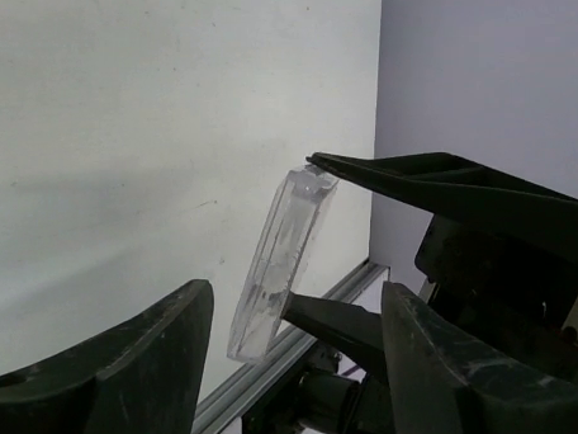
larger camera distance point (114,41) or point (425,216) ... point (425,216)
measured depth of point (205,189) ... 36 cm
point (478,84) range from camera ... 63 cm
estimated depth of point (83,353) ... 9 cm
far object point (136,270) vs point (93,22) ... point (136,270)
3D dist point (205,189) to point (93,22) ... 13 cm
